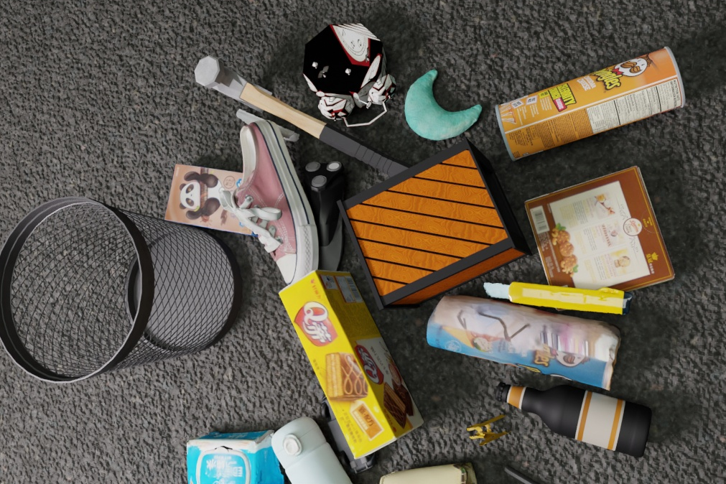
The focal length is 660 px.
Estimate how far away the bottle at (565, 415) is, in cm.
79.2
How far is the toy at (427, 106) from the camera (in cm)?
89.3
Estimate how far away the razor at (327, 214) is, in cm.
91.1
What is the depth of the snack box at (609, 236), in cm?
81.1
